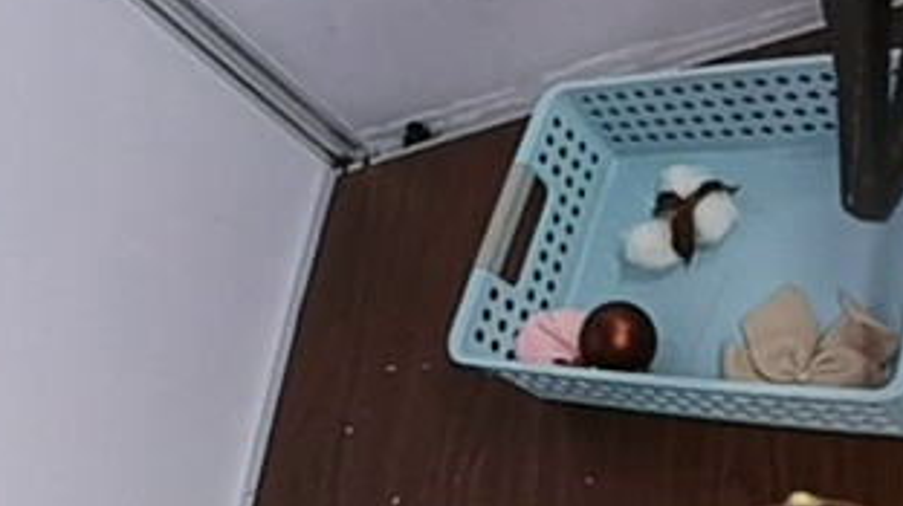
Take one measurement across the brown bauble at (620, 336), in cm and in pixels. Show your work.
Actual span: about 4.6 cm
Edge pixels: (580, 336), (655, 336)
Span in the image = 655 - 580 = 75 px
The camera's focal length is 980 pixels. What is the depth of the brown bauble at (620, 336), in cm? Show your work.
Depth = focal length * actual span / span in the image = 980 * 4.6 / 75 = 60.1 cm
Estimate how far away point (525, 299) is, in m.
0.64
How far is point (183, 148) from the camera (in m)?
0.81
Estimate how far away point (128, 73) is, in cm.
76.8
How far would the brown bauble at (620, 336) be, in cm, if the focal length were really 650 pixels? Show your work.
Depth = focal length * actual span / span in the image = 650 * 4.6 / 75 = 39.9 cm
